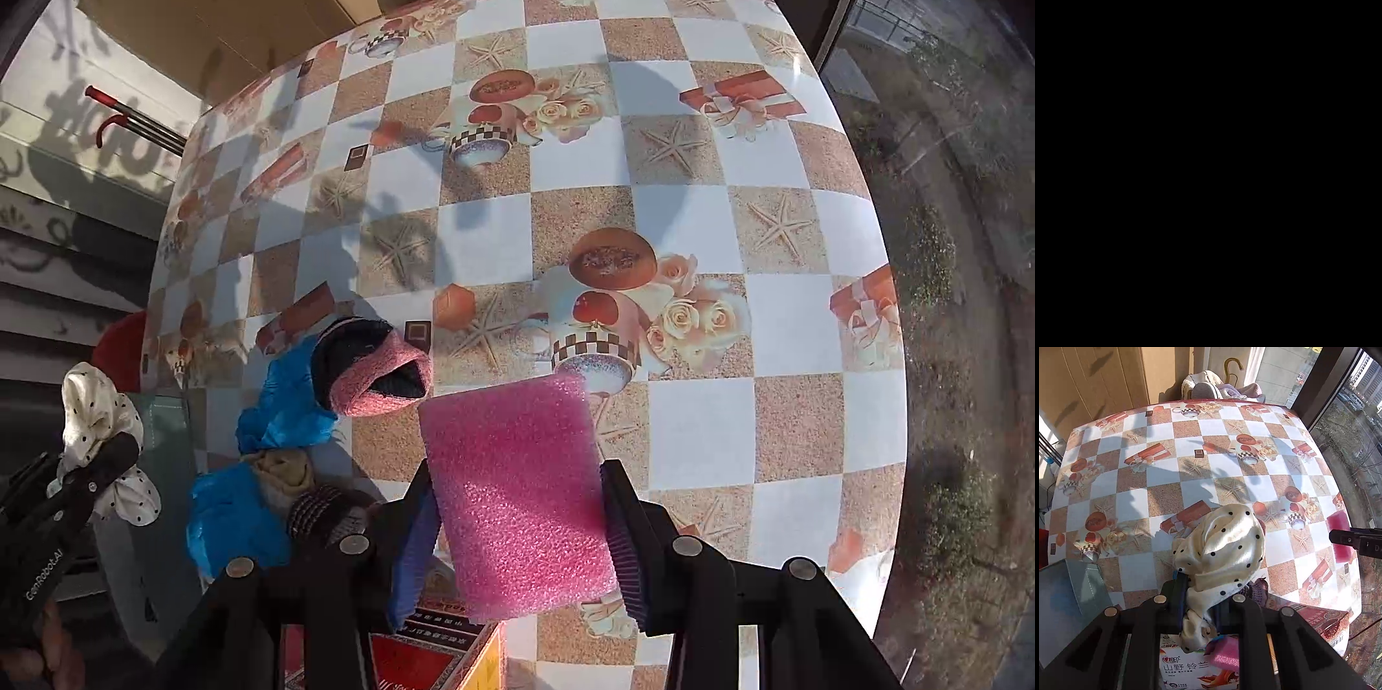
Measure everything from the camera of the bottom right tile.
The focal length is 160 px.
Input: Depth to the printed carton at pixel <1186, 663>, please. Round it.
Output: Measured from the camera, the printed carton at pixel <1186, 663> is 6in away.
Input: Depth to the cream polka-dot scrunchie at pixel <1221, 547>, please. Round it.
Output: Measured from the camera, the cream polka-dot scrunchie at pixel <1221, 547> is 3in away.
Input: Depth to the table at pixel <1139, 495>, please. Round it.
Output: Measured from the camera, the table at pixel <1139, 495> is 11in away.
